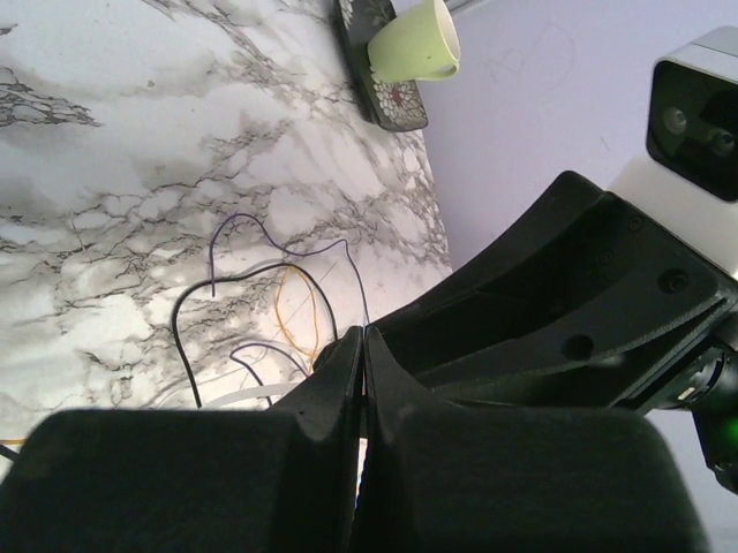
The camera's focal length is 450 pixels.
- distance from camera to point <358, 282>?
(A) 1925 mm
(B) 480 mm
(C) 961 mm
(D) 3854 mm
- B
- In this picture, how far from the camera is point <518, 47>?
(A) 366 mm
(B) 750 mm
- B
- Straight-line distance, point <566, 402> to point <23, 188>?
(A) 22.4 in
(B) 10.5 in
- B
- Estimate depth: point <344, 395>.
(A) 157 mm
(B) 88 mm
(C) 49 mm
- B
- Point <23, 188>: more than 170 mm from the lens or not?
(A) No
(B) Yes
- B
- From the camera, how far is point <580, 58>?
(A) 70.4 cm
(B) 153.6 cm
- A
